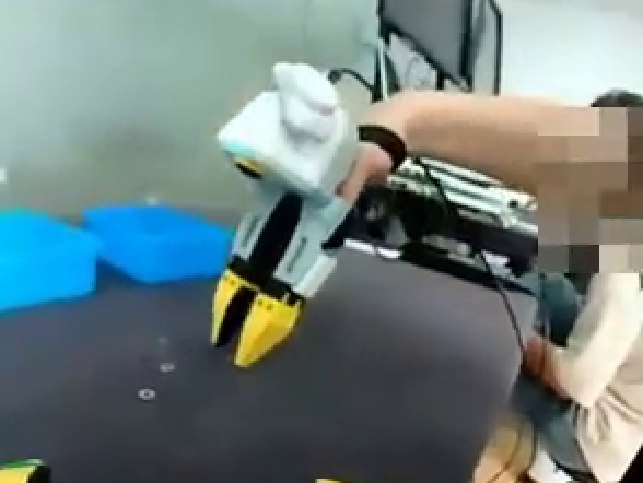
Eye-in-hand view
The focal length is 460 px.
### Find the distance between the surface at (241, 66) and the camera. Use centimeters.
The distance from the camera to the surface at (241, 66) is 100.6 centimeters.

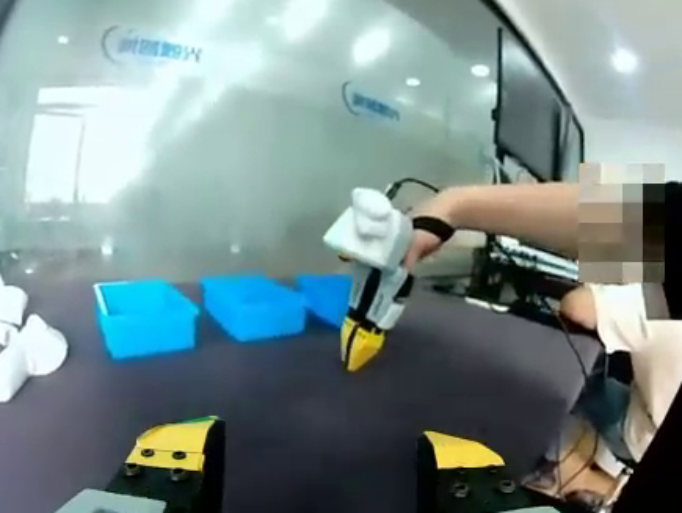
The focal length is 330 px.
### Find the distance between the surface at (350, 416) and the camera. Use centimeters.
The distance from the camera to the surface at (350, 416) is 27.8 centimeters.

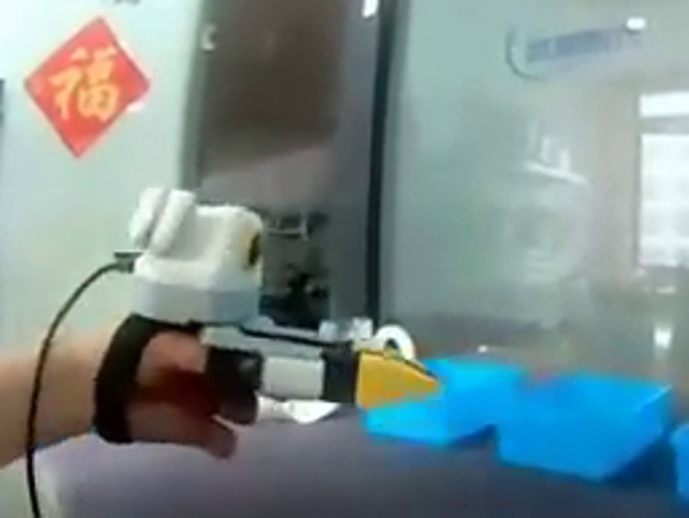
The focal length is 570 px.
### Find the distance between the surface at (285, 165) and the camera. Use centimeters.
The distance from the camera to the surface at (285, 165) is 146.9 centimeters.

